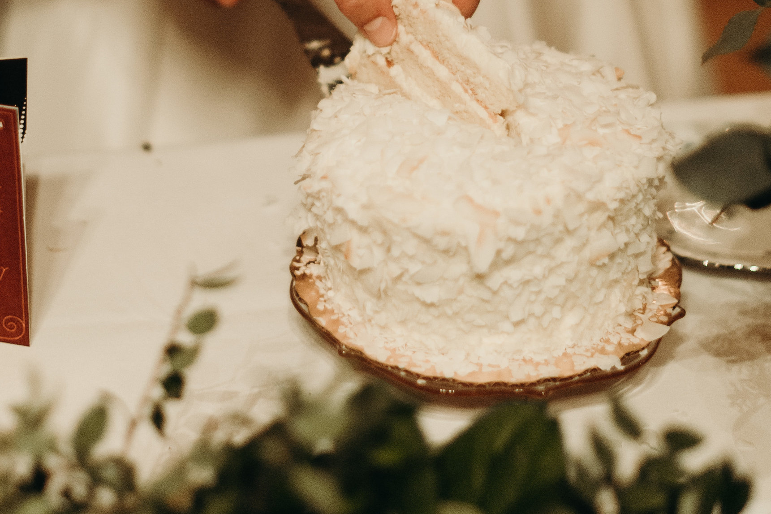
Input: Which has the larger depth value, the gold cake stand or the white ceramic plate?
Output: white ceramic plate
